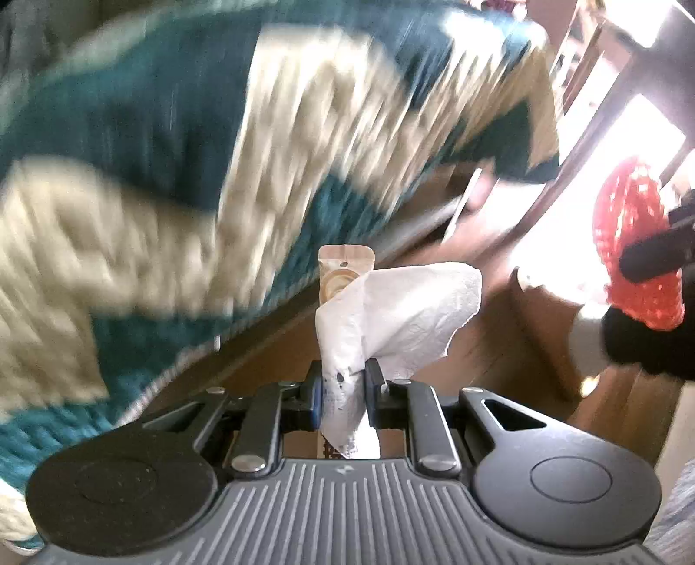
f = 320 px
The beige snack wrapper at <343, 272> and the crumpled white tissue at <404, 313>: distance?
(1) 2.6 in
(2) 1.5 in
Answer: (2)
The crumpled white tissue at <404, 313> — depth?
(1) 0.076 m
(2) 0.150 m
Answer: (2)
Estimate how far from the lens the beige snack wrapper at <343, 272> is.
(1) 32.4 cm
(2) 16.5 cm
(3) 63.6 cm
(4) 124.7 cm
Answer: (2)
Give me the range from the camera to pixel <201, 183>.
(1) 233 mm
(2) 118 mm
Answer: (2)
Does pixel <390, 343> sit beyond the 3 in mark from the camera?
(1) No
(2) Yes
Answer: (2)
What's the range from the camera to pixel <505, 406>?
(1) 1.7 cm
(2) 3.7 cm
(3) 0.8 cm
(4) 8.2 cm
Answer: (4)
